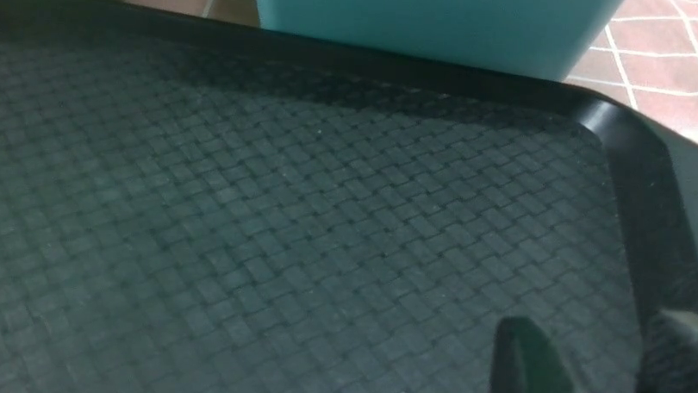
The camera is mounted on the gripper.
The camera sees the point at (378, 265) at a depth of 12.5 in.
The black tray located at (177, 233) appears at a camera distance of 12.4 in.
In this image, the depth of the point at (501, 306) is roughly 12.2 in.
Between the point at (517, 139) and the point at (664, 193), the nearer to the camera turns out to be the point at (664, 193).
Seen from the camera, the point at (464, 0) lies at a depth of 15.4 in.
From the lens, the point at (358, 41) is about 16.8 in away.
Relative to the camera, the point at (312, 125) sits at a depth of 15.0 in.
